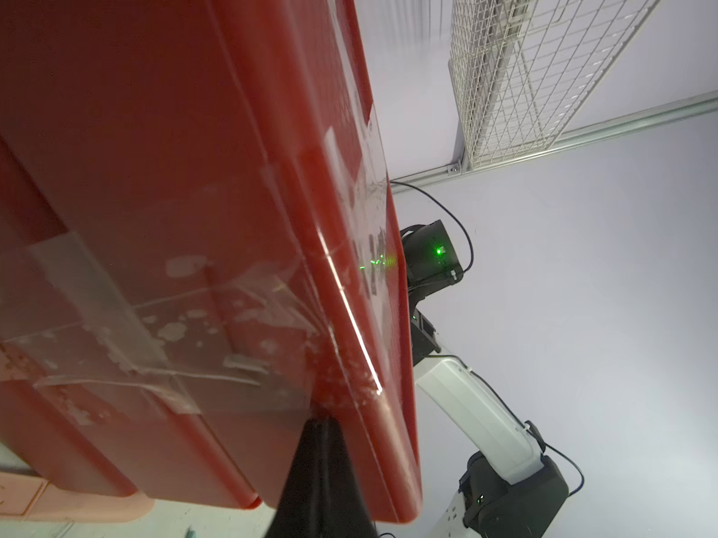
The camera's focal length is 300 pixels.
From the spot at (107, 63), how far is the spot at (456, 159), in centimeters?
85.9 cm.
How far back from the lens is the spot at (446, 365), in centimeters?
38.1 cm.
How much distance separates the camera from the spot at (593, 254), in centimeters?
77.4 cm.
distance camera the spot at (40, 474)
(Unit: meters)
0.147 m.
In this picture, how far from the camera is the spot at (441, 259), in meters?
0.362 m.
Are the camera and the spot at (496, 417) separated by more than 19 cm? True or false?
True.
